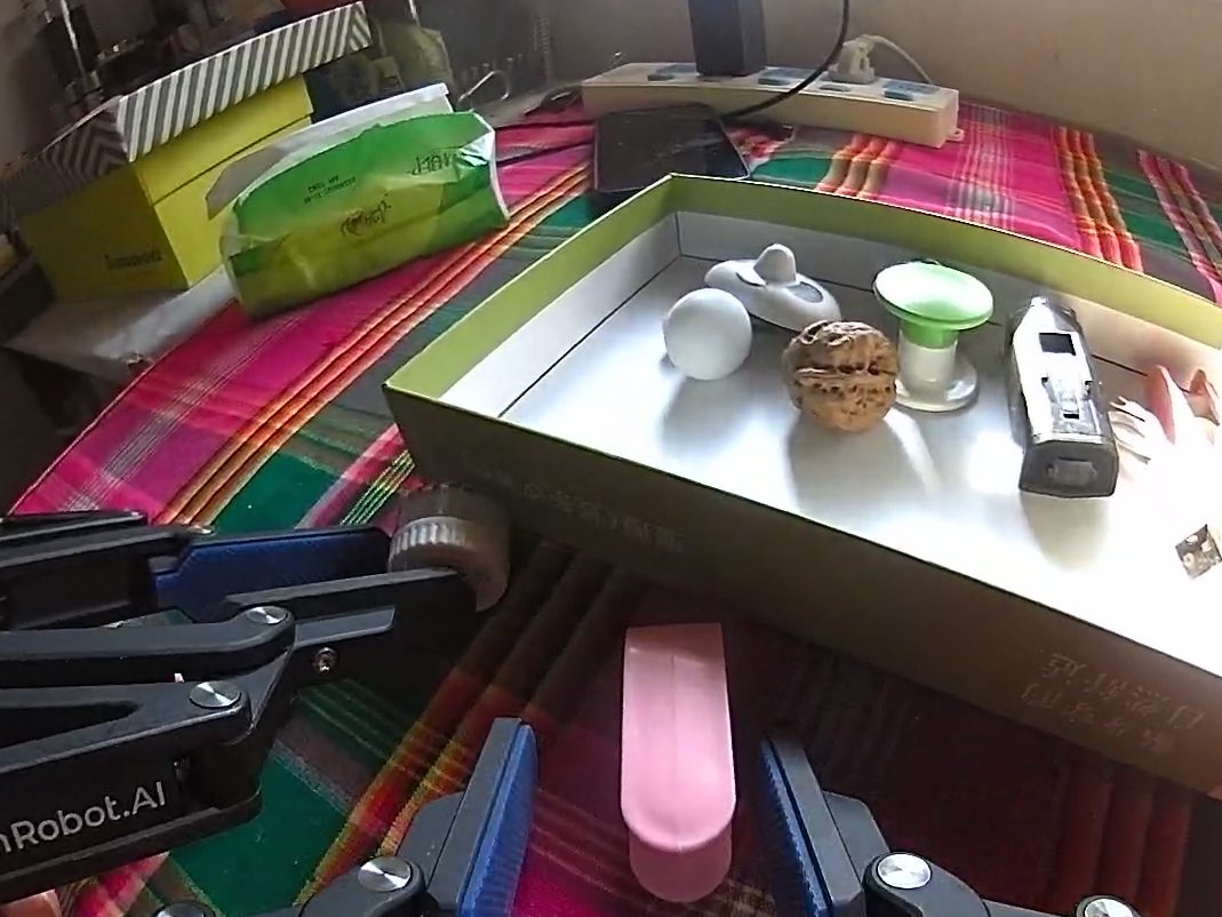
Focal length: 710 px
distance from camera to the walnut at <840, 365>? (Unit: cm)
16.3
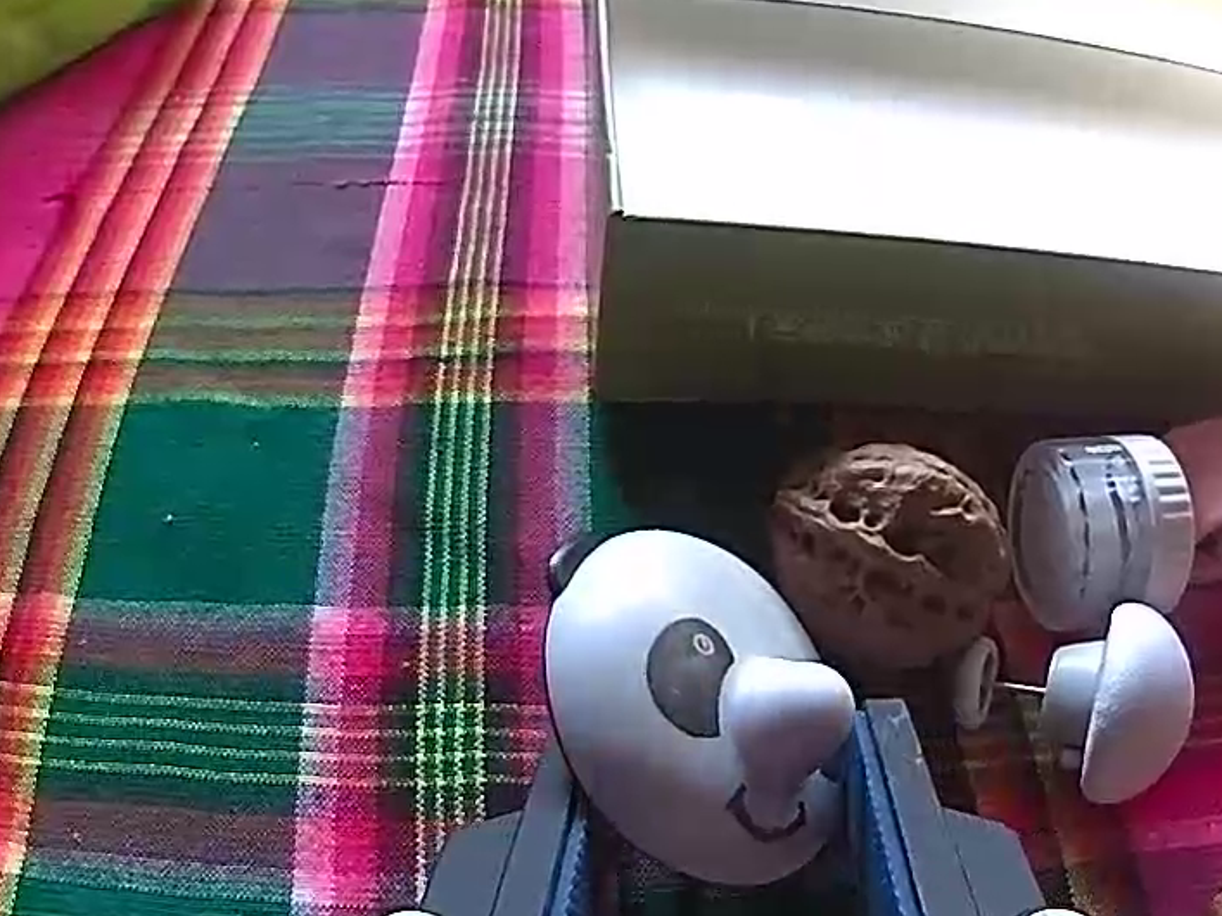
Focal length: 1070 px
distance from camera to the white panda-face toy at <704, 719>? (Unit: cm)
10.4
